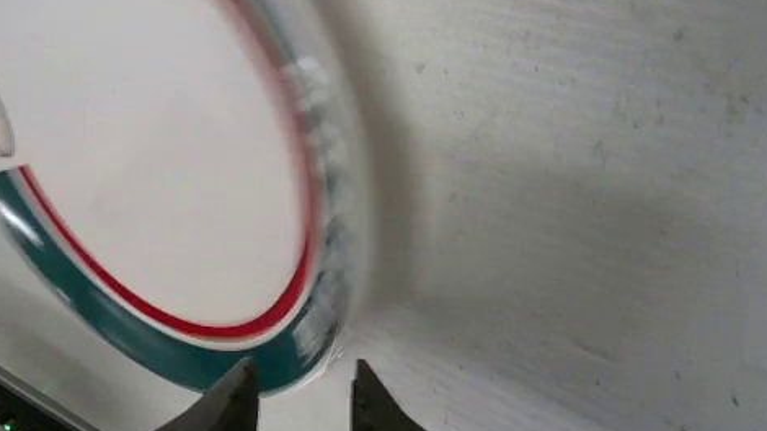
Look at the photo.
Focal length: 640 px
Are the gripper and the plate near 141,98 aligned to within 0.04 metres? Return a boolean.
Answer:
false
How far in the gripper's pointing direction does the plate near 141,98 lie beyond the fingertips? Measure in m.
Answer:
0.078 metres
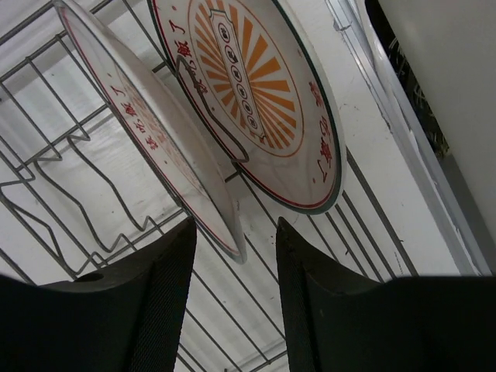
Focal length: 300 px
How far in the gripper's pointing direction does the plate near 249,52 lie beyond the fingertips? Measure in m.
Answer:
0.079 metres
